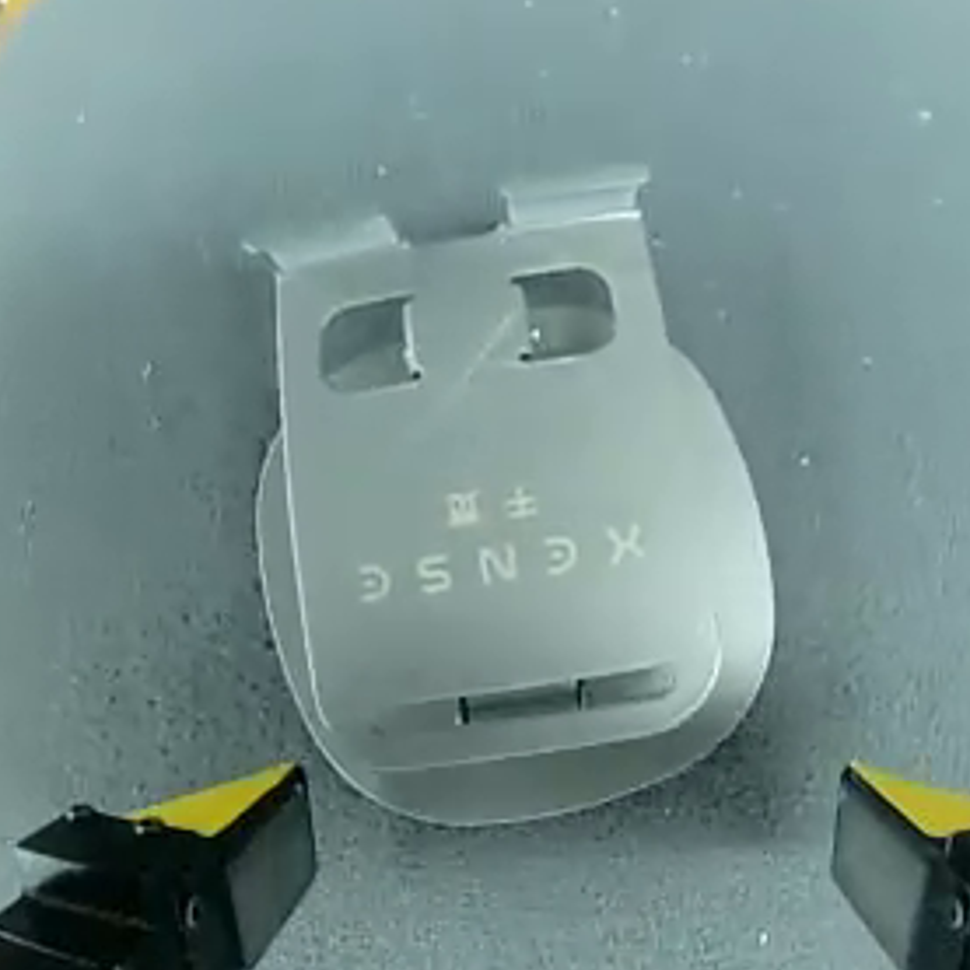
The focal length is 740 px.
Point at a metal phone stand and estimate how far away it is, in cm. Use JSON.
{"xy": [509, 555], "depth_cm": 10.2}
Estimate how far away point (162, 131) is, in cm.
13.0
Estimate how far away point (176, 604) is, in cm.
12.2
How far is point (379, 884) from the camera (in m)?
0.119
